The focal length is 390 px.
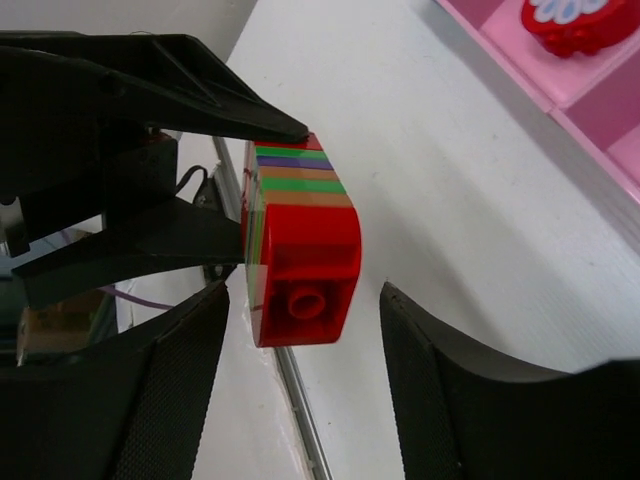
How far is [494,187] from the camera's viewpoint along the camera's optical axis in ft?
0.967

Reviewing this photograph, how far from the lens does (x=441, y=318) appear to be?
1.032ft

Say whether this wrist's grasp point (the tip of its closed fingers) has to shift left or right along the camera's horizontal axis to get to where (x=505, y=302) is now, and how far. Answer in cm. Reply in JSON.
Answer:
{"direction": "right", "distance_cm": 13.8}

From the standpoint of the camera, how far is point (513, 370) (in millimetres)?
68

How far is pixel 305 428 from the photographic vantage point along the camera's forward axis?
16.52 inches

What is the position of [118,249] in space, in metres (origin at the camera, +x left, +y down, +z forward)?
(0.100, 0.002, 0.192)

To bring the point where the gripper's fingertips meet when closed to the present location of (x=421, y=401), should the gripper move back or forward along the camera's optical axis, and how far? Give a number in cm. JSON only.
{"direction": "back", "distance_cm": 6.2}

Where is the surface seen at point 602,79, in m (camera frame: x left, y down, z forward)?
(-0.136, -0.080, 0.186)

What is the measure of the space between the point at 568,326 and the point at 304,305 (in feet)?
0.648

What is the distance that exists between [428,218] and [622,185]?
0.170 m

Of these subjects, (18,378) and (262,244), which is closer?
(18,378)

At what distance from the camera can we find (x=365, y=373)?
1.201ft

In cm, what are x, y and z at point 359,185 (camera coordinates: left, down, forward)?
(-4.0, -6.2, 40.6)

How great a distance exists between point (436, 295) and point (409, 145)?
0.461ft

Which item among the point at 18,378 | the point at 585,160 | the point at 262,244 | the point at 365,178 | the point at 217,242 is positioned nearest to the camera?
the point at 18,378

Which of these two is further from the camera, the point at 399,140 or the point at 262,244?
the point at 399,140

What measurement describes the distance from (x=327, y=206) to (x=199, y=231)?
10.9 centimetres

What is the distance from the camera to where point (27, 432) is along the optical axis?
5.1 cm

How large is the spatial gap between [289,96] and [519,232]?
369mm

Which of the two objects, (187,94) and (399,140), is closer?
(187,94)

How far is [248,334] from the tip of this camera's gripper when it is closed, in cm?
39.7

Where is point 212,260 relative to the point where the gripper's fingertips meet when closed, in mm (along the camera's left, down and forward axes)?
(50, -9, 55)

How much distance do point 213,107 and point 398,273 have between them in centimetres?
23.4

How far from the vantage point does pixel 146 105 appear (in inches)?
5.98

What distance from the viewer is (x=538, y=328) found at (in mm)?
258

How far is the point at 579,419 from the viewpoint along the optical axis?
0.040 metres

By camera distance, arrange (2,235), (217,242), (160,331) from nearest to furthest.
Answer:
1. (160,331)
2. (2,235)
3. (217,242)
